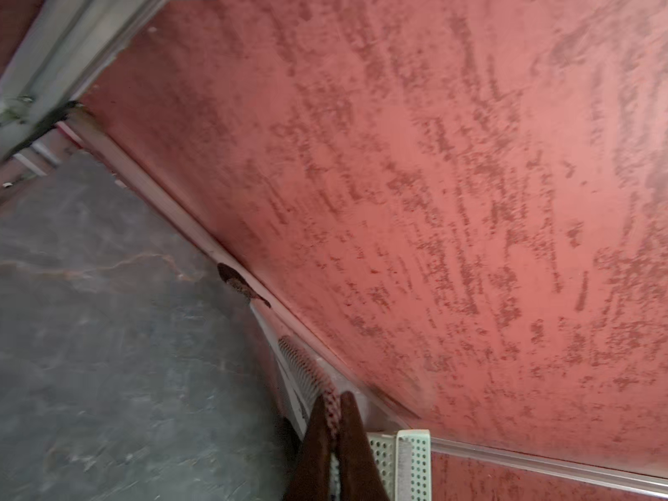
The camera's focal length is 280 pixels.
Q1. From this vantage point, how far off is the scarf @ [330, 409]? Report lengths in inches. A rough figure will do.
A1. Roughly 3 inches

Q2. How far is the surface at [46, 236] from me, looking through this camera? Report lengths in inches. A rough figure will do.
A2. Roughly 9 inches

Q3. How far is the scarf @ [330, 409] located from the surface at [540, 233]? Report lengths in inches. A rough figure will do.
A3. Roughly 10 inches

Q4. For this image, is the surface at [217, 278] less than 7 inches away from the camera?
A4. Nope

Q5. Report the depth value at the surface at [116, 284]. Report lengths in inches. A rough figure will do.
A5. Roughly 11 inches

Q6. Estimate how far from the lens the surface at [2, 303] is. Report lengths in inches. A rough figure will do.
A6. Roughly 8 inches

